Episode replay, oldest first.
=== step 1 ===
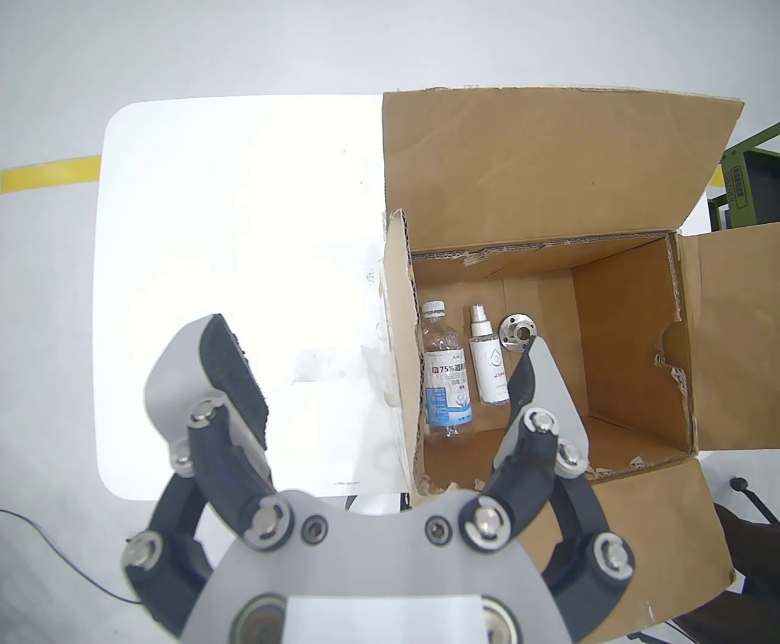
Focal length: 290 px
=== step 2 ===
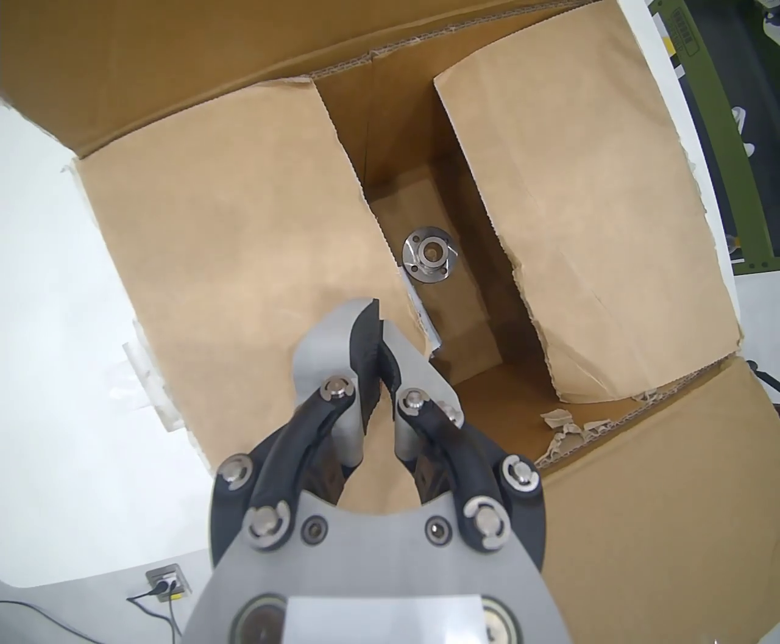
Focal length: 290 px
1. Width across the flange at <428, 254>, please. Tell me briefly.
That'd be about 2.3 inches.
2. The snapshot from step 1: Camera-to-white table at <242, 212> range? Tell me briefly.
I'd say 16.4 inches.
